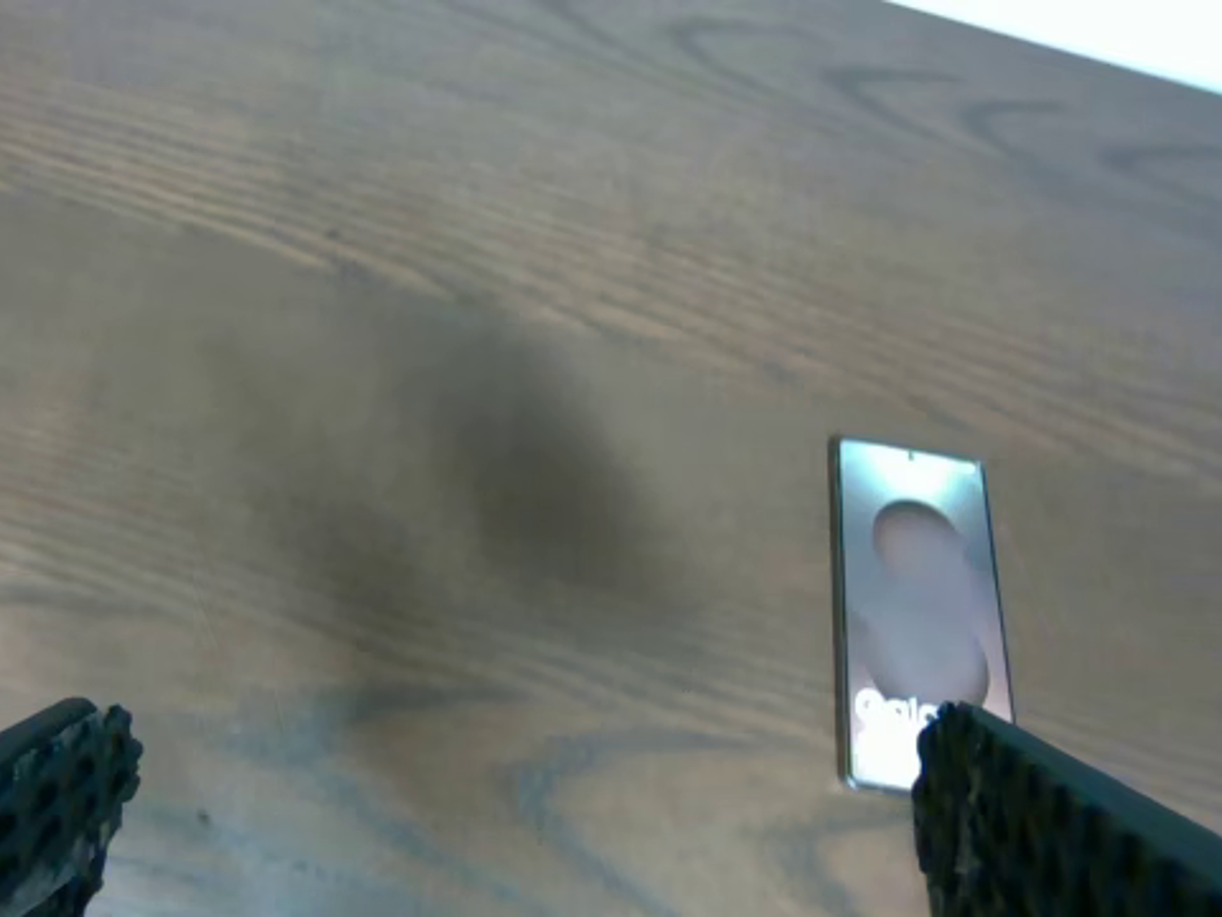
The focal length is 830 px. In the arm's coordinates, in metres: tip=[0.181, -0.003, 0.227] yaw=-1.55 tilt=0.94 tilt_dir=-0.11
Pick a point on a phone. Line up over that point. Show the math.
Phone: at (912, 538)
Spot straight below the gripper: (413, 838)
Error right in the picture ≈ 0.228 m
Error up in the picture ≈ 0.132 m
Picture right, in the arm's axes = (cos(yaw), sin(yaw)) = (cos(-1.55), sin(-1.55)) = (0.021, -1.000)
Picture up, in the arm's axes = (-sin(yaw), cos(yaw)) = (1.000, 0.021)
Move = error right × picture right + error up × picture up = 0.228 × (0.021, -1.000) + 0.132 × (1.000, 0.021) = (0.137, -0.225) m
New position = tip + move = (0.181, -0.003) + (0.137, -0.225) = (0.318, -0.228) m
Distance to move = √(0.137² + (-0.225)²) = 0.263 m
Already lined up (within 0.02 m)? 0.263 ≥ 0.02, so no
